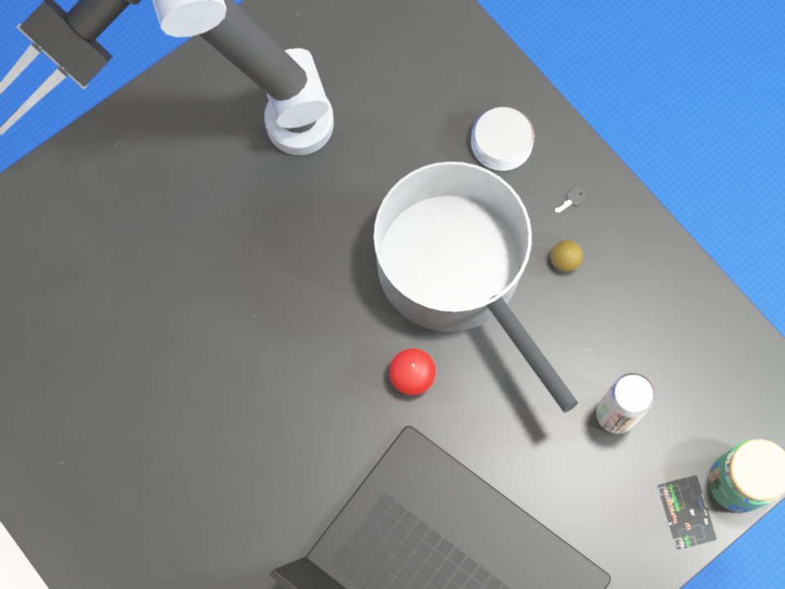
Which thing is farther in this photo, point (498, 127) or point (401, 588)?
point (498, 127)

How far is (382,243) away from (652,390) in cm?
42.2

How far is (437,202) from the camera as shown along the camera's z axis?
1.820 meters

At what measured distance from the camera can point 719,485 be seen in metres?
1.663

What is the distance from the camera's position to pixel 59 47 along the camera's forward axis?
59.49 inches

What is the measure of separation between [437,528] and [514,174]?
1.634ft

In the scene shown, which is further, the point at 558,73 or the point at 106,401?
the point at 558,73

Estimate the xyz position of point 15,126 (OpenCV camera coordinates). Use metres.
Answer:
(-0.809, -0.361, 2.855)

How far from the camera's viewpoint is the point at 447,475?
1.709 m

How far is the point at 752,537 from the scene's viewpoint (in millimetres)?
2617

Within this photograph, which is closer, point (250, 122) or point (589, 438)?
point (589, 438)

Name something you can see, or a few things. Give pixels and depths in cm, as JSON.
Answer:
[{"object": "pot", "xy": [459, 256], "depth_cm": 179.9}, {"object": "card", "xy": [687, 512], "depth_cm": 170.8}]

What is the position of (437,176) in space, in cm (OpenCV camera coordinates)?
(6.0, -15.6, 175.2)

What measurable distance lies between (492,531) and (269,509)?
0.287 metres

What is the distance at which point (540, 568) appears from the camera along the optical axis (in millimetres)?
1677

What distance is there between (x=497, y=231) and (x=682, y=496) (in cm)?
42.7

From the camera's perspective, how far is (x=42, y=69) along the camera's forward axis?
9.488 ft

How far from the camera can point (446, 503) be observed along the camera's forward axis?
5.575 feet
